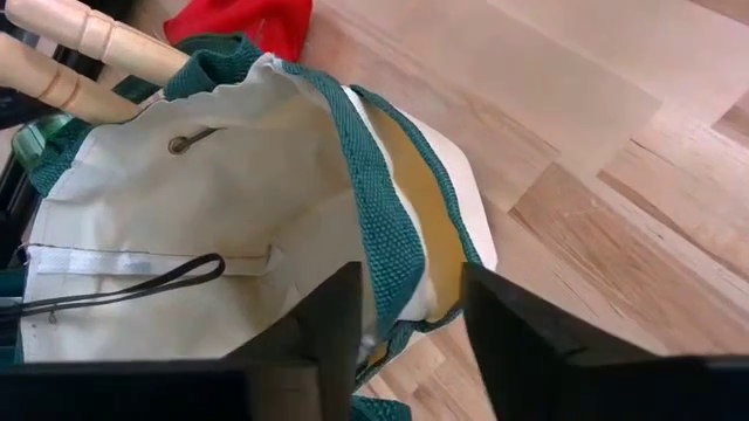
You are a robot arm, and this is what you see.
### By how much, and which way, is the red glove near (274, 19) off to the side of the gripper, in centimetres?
Close to 8.6 cm left.

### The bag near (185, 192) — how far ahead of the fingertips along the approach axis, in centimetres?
Close to 8.8 cm.

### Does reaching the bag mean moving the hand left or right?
Left.

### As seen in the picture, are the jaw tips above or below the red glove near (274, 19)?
The jaw tips appear below the red glove near (274, 19) in the picture.

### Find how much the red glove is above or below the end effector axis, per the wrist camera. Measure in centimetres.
You need 8.9 cm up.

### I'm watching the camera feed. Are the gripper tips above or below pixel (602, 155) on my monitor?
The gripper tips appear below pixel (602, 155) in the picture.

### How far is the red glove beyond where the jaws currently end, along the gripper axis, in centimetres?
19.9 cm ahead.

